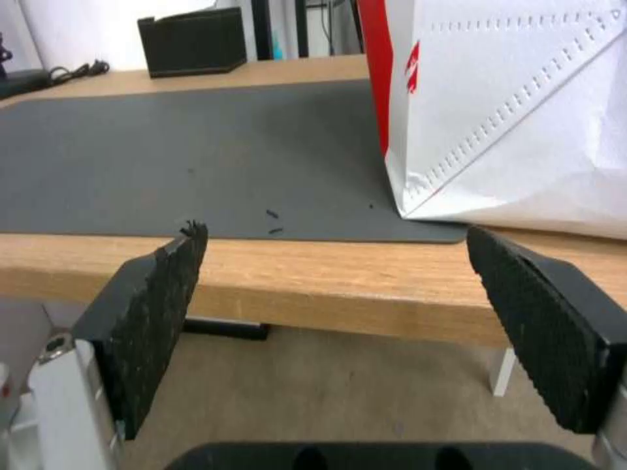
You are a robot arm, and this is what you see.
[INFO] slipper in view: False.
[INFO] point-to-point distance the surface at (344, 257)–the surface at (531, 70): 6in.
[INFO] the bag at (509, 98) camera distance: 8in.
